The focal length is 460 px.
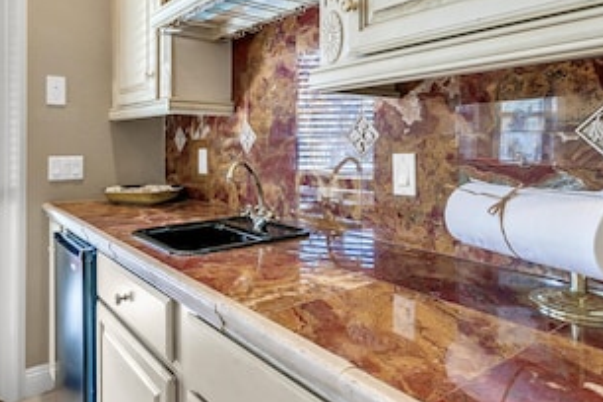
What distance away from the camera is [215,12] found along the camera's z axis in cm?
143

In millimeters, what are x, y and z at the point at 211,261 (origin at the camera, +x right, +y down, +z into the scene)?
(-221, 137, 1083)

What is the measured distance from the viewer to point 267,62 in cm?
169

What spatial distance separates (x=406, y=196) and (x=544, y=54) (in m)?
0.60

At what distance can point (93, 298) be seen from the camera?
136 cm

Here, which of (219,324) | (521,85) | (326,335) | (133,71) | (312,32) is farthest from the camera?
(133,71)

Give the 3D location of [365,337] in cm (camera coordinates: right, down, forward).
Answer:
(8, 19, 69)

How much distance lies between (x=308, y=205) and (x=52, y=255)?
4.00 ft

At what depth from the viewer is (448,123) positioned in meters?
1.16

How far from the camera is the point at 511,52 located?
73cm

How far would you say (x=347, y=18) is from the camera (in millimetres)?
955

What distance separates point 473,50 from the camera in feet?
2.52

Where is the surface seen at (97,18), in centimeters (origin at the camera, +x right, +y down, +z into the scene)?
(-102, -90, 210)

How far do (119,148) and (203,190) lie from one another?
1.69 ft

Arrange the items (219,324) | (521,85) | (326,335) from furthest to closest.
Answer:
1. (521,85)
2. (219,324)
3. (326,335)

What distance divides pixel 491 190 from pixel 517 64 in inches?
10.2

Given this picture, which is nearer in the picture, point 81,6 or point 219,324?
point 219,324

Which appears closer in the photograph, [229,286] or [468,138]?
[229,286]

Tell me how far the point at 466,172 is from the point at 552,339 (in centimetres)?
49

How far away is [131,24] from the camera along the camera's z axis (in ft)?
6.42

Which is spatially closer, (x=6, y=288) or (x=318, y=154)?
(x=318, y=154)

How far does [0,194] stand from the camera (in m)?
1.90

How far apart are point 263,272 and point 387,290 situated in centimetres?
26
